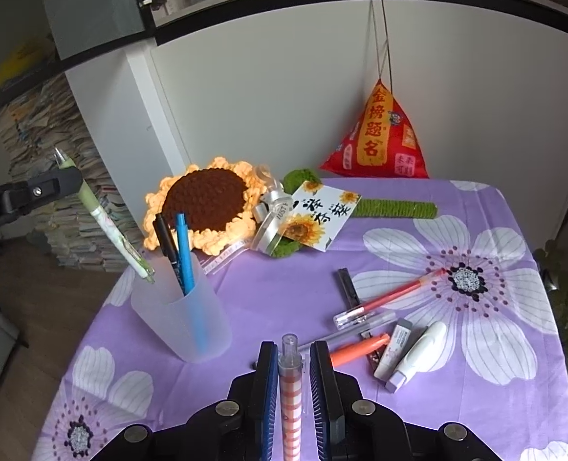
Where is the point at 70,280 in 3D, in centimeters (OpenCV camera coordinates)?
(-117.4, 22.6, 133.3)

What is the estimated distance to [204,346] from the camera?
0.883ft

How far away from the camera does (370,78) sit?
55.2cm

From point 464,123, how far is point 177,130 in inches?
27.19

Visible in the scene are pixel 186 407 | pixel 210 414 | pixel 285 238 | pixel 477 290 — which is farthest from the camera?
pixel 285 238

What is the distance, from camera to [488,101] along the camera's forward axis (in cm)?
50.0

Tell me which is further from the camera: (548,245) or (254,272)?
(548,245)

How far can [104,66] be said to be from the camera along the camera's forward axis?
1.827ft

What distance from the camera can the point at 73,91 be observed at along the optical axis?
2.002 ft

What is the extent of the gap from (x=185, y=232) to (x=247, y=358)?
0.136 metres

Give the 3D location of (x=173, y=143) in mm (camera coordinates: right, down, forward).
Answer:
(-287, -234, 734)

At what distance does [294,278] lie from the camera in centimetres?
34.8

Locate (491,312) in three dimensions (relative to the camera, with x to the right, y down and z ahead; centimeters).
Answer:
(21.8, 7.9, 25.3)

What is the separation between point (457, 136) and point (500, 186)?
0.609 feet

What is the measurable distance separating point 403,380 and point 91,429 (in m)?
0.328

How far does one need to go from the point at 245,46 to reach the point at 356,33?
0.230 metres

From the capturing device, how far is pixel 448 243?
1.112 ft

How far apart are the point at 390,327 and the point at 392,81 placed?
1.654ft

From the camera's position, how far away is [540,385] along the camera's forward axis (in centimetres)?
17.7

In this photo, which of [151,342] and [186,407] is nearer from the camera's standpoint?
[186,407]

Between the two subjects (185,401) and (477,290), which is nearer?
(185,401)

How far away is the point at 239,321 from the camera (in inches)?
12.38

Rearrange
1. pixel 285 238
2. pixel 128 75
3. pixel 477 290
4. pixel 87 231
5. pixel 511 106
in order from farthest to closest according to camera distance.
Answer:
1. pixel 87 231
2. pixel 128 75
3. pixel 511 106
4. pixel 285 238
5. pixel 477 290
